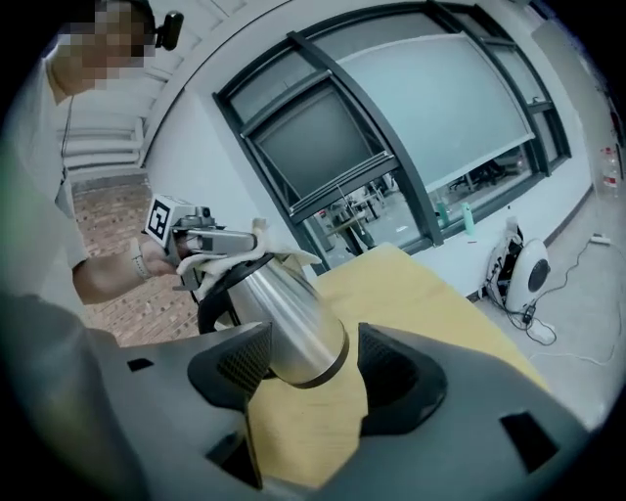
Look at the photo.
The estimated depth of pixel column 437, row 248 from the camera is 853 millimeters.
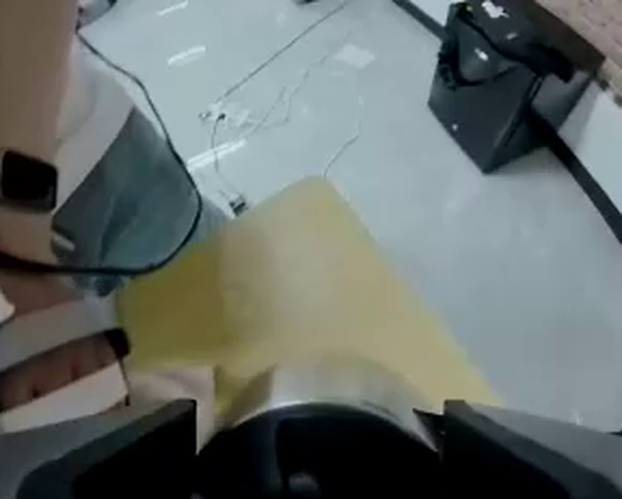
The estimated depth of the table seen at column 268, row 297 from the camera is 339 millimeters.
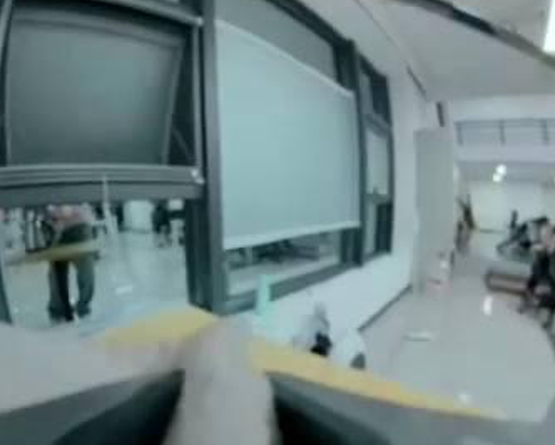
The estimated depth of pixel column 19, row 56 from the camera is 596 millimeters.
